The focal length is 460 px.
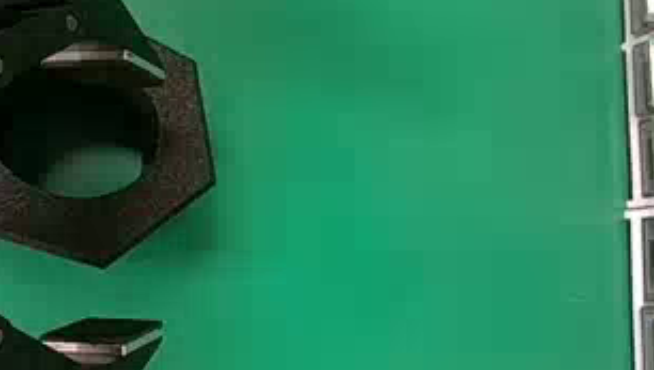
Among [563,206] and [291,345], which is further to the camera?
[563,206]

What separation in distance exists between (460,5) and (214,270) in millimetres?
288

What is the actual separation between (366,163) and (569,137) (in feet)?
0.655

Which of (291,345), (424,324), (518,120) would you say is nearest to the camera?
(291,345)

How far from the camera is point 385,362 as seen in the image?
0.312 metres

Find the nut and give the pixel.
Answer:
(172, 172)

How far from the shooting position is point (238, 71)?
319mm

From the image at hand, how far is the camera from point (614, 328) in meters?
0.375

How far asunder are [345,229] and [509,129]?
0.171 metres

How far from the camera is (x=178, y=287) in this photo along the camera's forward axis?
0.286 meters

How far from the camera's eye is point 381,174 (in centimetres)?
33.7

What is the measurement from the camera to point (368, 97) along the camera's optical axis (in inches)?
13.57

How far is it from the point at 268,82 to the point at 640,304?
0.361 meters

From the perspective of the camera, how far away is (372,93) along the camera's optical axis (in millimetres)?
346

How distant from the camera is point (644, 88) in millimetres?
406

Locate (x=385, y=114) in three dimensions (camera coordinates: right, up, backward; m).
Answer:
(0.045, 0.053, -0.346)

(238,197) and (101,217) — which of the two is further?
(238,197)

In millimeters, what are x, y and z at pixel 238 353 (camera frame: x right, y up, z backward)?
(-55, -105, -288)
